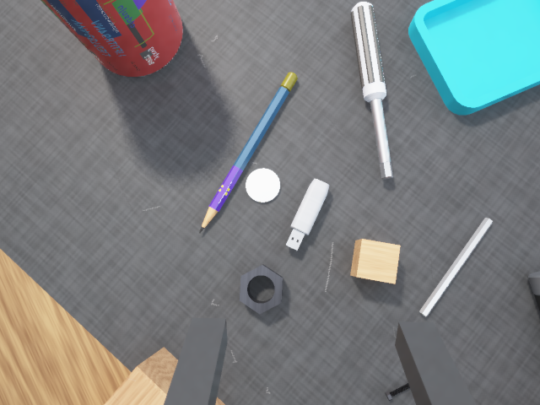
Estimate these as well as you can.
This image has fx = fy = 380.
**Question:** Depth reading at the point at (477, 13), in meters? Round it.
**Answer:** The depth is 0.26m.

**Question:** Distance of the nut at (250, 298) from the lens, in meters? Round it.
**Answer:** 0.23m or so.

**Question:** How far is the screwdriver at (372, 77) away from the nut at (250, 298), in meters? Round it.
**Answer:** 0.16m or so.

**Question:** How far into the scene is the bolt at (396, 391), counting from the camera, in meters? Round it.
**Answer:** I'd say 0.23m.

**Question:** How far is the point at (480, 99) from where the picture was taken, in meters? Round it.
**Answer:** 0.24m.

**Question:** What's the distance from my viewpoint to the screwdriver at (372, 77), in meters? Round it.
**Answer:** Maybe 0.25m.

**Question:** Range to the point at (207, 282), in meters? Round it.
**Answer:** It's about 0.25m away.

